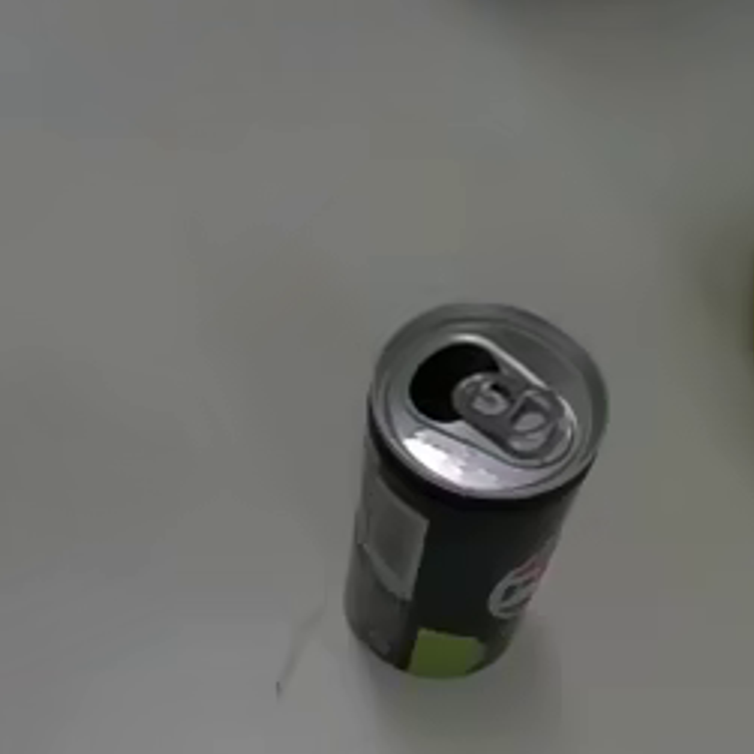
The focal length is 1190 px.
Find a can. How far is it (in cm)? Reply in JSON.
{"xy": [473, 446], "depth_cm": 25.3}
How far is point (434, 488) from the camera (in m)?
0.249
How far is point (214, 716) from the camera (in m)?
0.317
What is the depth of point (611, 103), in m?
0.449
